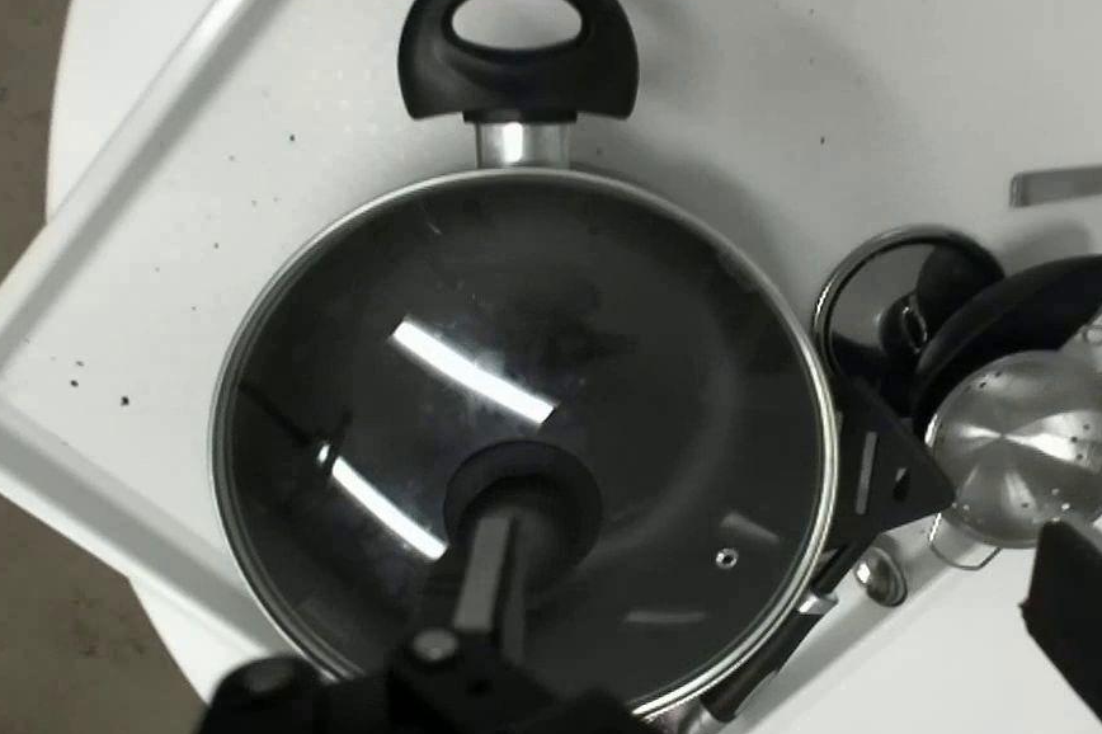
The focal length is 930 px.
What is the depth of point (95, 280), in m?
0.45
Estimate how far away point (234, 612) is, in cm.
50.8
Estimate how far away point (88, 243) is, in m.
0.43
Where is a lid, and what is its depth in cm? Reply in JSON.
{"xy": [521, 326], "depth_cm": 43.7}
